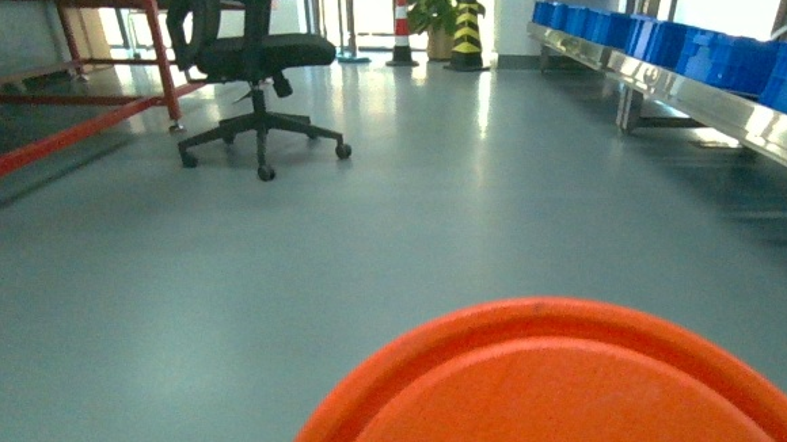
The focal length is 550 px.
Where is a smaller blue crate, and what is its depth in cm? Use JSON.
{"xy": [722, 60], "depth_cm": 157.8}
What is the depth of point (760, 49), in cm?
154.6
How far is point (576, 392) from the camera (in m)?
0.079
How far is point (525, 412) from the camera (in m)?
0.079
